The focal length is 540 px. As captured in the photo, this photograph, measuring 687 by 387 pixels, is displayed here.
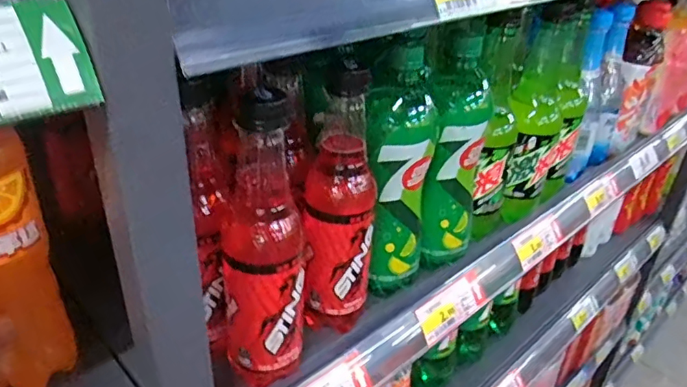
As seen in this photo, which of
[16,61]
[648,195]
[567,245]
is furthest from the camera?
[648,195]

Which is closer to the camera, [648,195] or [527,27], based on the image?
[527,27]

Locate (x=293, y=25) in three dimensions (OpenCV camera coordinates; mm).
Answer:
(-25, -82, 261)

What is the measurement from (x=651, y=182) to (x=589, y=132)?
0.596 meters

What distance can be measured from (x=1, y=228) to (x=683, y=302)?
86.68 inches

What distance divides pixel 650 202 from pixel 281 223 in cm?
106.3

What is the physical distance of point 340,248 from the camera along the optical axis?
403mm

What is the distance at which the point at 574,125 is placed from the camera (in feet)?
1.971

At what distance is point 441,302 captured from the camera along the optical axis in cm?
50.9

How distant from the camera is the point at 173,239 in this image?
252 millimetres

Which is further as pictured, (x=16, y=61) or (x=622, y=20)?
(x=622, y=20)

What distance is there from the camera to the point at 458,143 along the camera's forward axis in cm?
46.4

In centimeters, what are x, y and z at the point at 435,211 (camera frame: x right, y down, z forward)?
(8.5, 1.7, 49.6)

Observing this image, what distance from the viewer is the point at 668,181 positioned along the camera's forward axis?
1.179 m

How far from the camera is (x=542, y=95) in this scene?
0.545 m

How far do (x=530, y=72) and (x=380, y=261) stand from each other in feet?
0.796

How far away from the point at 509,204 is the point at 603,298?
63.3cm

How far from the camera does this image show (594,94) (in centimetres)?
65.3

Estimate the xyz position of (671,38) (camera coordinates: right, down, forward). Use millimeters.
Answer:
(477, -226, 780)

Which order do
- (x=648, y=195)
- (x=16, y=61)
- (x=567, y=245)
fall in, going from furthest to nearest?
(x=648, y=195), (x=567, y=245), (x=16, y=61)

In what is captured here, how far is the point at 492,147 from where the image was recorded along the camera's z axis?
50.8 centimetres

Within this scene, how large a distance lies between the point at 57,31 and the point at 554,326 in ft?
3.147
